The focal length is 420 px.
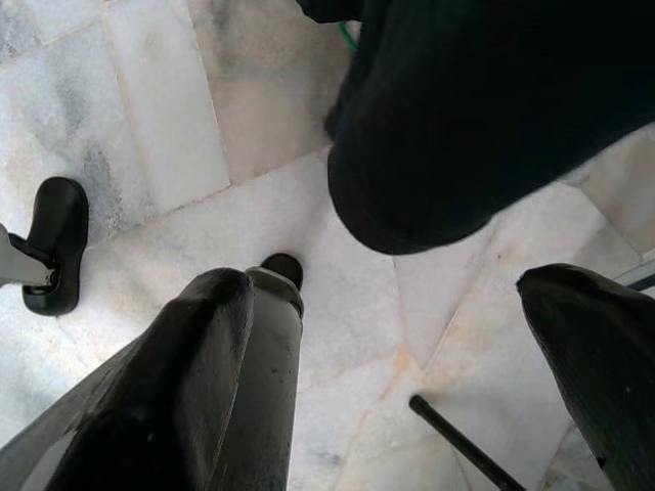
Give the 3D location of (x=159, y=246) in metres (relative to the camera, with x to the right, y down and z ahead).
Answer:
(-0.243, 0.014, 0.613)

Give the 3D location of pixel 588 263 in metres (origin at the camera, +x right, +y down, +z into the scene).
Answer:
(0.441, 0.044, 0.672)

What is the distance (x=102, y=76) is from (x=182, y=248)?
271 mm

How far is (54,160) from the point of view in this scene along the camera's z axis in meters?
0.596

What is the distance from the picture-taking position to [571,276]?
0.284 feet

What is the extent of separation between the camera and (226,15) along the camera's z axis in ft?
1.960

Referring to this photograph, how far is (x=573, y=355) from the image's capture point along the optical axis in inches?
3.27

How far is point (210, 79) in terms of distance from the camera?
60.2 cm

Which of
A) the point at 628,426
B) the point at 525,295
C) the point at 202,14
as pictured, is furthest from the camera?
the point at 202,14

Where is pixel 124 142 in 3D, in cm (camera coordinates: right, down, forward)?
(-28.9, -13.7, 60.0)

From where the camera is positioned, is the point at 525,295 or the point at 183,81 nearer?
the point at 525,295

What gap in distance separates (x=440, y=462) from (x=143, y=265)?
57.1 centimetres

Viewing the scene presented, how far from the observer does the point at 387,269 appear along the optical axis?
0.640m

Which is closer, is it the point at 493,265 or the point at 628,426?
the point at 628,426

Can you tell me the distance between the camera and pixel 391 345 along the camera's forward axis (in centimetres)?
64.9

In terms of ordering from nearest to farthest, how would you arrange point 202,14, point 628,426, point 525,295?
point 628,426 → point 525,295 → point 202,14

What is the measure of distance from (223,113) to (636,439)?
0.613 meters

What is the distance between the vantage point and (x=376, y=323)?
0.645m

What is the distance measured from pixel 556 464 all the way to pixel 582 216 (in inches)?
16.56

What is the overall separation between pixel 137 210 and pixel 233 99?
216mm

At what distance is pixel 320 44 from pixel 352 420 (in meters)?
0.583

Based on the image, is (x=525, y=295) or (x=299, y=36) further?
(x=299, y=36)

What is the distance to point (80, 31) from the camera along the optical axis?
587 mm
